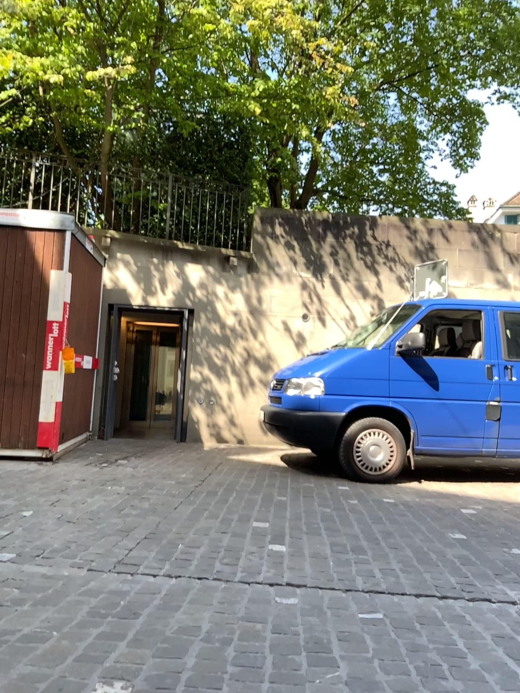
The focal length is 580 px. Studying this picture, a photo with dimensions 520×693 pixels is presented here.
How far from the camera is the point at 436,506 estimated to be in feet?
14.3

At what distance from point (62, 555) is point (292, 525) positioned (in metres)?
1.44

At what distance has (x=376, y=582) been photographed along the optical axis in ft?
8.68

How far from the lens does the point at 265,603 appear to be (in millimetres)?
2250

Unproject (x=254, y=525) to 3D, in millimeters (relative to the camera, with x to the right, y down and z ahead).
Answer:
(-40, 1118, 3592)

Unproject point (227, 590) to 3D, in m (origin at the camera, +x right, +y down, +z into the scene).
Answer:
(-0.14, 1.02, 2.41)

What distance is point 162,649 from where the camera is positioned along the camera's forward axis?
1761 mm

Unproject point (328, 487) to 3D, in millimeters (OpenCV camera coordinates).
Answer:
(558, 1197, 4867)

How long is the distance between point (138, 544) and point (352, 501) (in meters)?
1.92

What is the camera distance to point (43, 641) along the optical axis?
178 cm

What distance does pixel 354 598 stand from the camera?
2.40 metres

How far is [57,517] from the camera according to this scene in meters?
3.50

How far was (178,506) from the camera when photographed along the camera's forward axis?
13.1 feet

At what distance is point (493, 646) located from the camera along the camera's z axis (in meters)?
1.94
